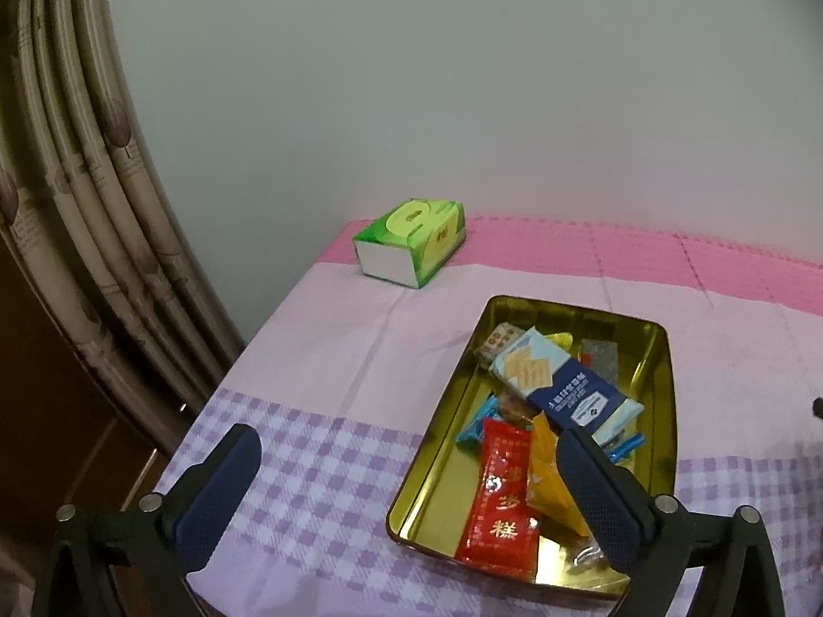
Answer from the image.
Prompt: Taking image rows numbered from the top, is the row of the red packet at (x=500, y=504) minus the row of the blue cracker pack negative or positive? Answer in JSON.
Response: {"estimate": "positive"}

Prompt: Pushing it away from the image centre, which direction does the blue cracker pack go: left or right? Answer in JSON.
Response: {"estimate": "right"}

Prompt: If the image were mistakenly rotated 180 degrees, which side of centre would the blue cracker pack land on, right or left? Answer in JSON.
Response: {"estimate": "left"}

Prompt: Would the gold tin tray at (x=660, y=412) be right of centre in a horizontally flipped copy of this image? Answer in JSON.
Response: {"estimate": "no"}

